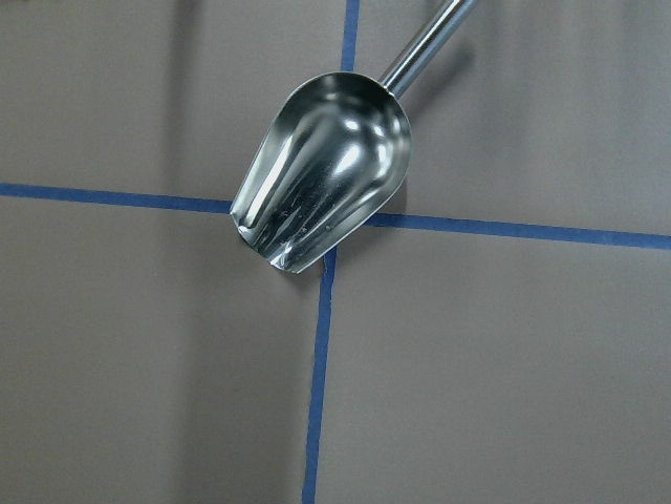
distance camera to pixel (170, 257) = 38 centimetres
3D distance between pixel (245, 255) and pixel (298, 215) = 5 centimetres
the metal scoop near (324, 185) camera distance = 35 centimetres
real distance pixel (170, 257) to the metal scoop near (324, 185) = 13 centimetres
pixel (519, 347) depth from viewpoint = 36 centimetres
